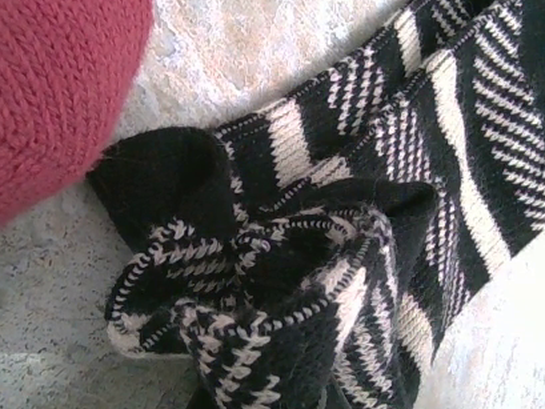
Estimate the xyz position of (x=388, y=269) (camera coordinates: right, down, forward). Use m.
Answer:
(0.018, 0.010, 0.084)

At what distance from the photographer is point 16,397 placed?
8.4 cm

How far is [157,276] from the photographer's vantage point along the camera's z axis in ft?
0.281

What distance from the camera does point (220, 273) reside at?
0.305ft

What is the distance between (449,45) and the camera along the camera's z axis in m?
0.137

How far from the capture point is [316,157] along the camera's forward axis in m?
0.119

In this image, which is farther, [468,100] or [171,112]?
[468,100]

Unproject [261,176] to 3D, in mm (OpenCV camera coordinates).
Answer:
(-2, -6, 109)

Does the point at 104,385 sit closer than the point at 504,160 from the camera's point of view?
Yes

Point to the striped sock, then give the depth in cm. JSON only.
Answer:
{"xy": [459, 140], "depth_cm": 14.8}

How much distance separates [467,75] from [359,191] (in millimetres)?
62

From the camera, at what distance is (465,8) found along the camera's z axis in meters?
0.153

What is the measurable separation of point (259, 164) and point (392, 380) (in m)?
0.050

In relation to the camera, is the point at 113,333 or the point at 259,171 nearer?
the point at 113,333

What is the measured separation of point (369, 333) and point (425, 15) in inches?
3.70

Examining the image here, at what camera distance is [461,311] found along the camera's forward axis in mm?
183

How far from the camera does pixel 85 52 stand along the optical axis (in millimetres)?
59
